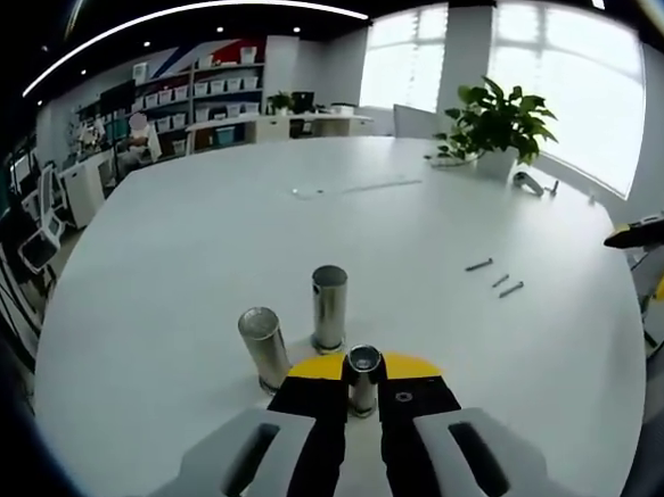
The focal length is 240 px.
The z-distance from the camera to pixel (252, 437) is five centimetres.
Of pixel (363, 199) and pixel (365, 89), the more remote from the camera is pixel (365, 89).
The camera sees pixel (494, 386) at a depth of thirteen centimetres.
Of pixel (214, 115) and pixel (500, 193), the lower depth value goes to pixel (500, 193).
The Euclidean distance from pixel (310, 63) to pixel (494, 386) measures six hundred three centimetres.
Relative to the camera, pixel (310, 63) sits at a depth of four hundred twenty-seven centimetres.
A straight line from pixel (214, 115) to pixel (363, 199) would be five hundred three centimetres long.
